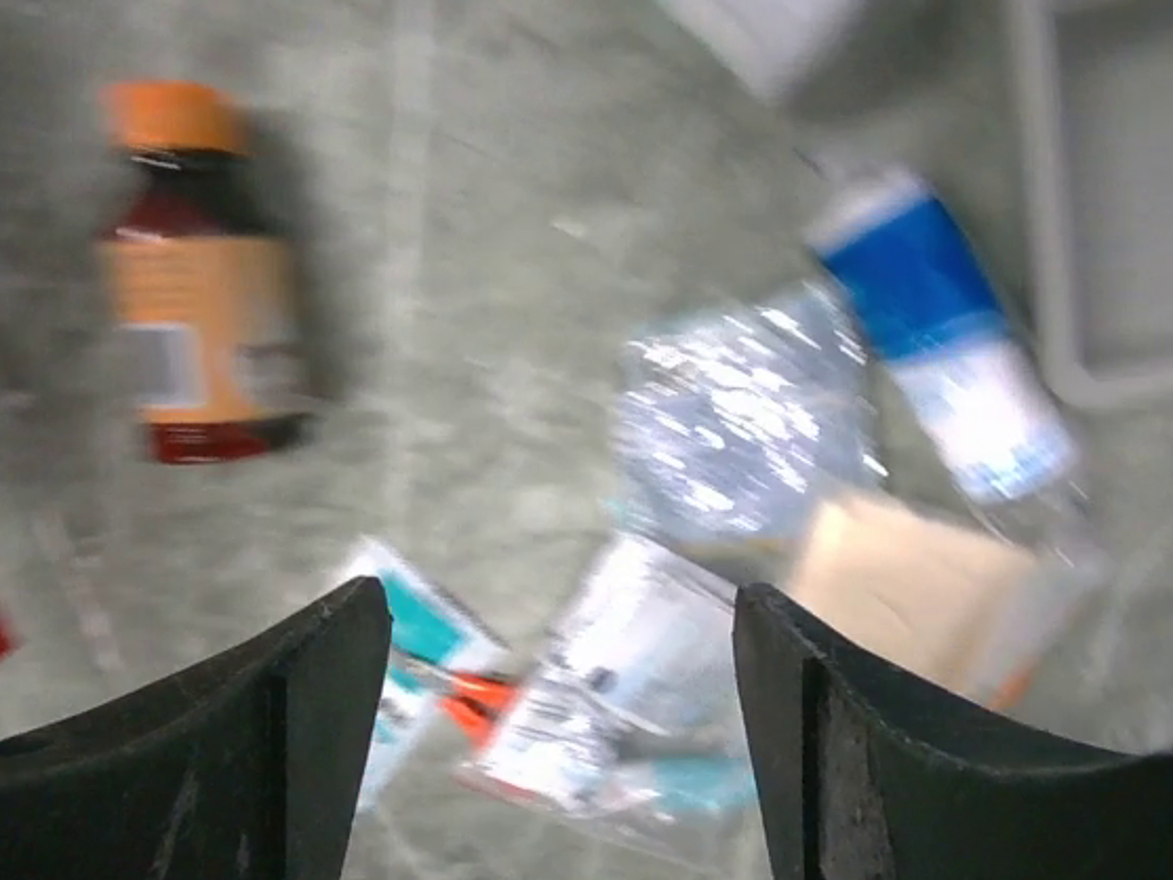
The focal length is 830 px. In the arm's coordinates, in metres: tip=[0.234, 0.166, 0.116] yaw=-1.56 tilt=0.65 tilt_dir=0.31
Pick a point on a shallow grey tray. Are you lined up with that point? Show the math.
Shallow grey tray: pixel (1131, 85)
Where the gripper would land if lowered vertically: (652, 475)
Offset right in the picture: about 0.112 m
Offset up in the picture: about 0.101 m
Picture right, in the arm's axes = (cos(yaw), sin(yaw)) = (cos(-1.56), sin(-1.56)) = (0.011, -1.000)
Picture up, in the arm's axes = (-sin(yaw), cos(yaw)) = (1.000, 0.011)
Move = offset right * picture right + offset up * picture up = 0.112 * (0.011, -1.000) + 0.101 * (1.000, 0.011) = (0.102, -0.111) m
Target = tip + move = (0.234, 0.166) + (0.102, -0.111) = (0.336, 0.055) m
Length of the move = sqrt(0.102^2 + (-0.111)^2) = 0.151 m
Lined up (within 0.02 m)? 0.151 >= 0.02, so no
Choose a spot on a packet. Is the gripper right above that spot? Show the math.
Packet: pixel (622, 735)
Where the gripper would land if lowered vertically: (652, 475)
Offset right in the picture: about -0.008 m
Offset up in the picture: about -0.084 m
Picture right, in the arm's axes = (cos(yaw), sin(yaw)) = (cos(-1.56), sin(-1.56)) = (0.011, -1.000)
Picture up, in the arm's axes = (-sin(yaw), cos(yaw)) = (1.000, 0.011)
Move = offset right * picture right + offset up * picture up = -0.008 * (0.011, -1.000) + (-0.084) * (1.000, 0.011) = (-0.084, 0.007) m
Target = tip + move = (0.234, 0.166) + (-0.084, 0.007) = (0.150, 0.173) m
Length of the move = sqrt((-0.084)^2 + 0.007^2) = 0.084 m
Lined up (within 0.02 m)? 0.084 >= 0.02, so no
